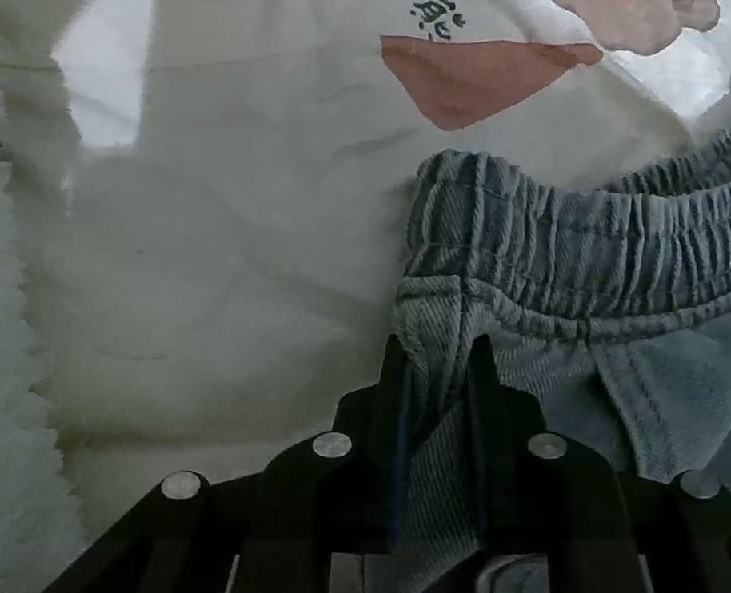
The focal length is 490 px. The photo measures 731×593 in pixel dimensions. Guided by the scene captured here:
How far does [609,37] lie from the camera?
178mm

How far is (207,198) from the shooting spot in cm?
12.6

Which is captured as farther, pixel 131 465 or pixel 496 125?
pixel 496 125

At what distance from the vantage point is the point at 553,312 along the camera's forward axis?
0.462 feet

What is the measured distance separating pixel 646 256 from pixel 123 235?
0.521ft

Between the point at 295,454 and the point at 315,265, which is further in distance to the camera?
the point at 315,265

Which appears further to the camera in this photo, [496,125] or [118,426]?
[496,125]

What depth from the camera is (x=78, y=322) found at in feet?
0.367

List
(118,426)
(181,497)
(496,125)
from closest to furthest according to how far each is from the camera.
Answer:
(181,497)
(118,426)
(496,125)

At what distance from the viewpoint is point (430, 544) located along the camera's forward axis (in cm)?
10.2

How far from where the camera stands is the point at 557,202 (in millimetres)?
140

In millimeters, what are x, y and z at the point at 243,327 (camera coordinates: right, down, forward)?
(-32, 9, 127)

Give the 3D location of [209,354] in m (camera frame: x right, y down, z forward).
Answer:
(-0.041, 0.016, 0.124)

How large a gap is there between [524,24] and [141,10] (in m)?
0.142

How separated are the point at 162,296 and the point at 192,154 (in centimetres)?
3.9

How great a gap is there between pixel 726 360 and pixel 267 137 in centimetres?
17.0

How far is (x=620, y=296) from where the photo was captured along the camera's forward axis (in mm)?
144

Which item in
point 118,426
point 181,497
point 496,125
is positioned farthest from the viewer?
point 496,125

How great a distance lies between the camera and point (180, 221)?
0.123m

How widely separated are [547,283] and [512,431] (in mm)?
66

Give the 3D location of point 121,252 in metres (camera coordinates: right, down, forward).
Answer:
(-0.065, -0.009, 0.117)

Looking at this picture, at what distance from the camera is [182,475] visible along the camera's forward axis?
0.077 meters

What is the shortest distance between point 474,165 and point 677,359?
0.308 feet
